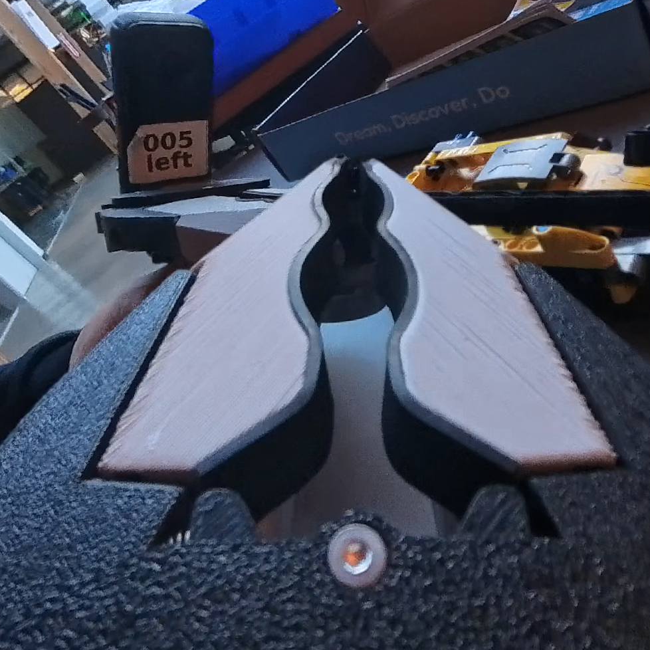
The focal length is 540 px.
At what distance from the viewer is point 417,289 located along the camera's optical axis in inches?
3.56

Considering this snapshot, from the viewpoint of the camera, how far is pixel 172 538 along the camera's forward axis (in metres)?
0.065

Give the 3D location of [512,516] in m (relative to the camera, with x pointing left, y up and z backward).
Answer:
(-0.021, -0.020, -0.063)

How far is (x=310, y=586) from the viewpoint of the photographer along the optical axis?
5.6 cm

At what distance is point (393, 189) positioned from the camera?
0.113m

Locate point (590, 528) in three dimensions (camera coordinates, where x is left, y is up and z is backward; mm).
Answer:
(-29, -21, -62)

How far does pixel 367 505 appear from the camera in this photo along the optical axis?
0.214m

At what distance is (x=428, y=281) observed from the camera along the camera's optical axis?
91 millimetres

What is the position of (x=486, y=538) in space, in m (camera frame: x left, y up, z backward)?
(-0.018, -0.021, -0.061)

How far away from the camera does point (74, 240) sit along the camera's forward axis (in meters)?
5.071

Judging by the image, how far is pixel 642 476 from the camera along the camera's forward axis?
6.6 centimetres

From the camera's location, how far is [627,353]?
78 millimetres
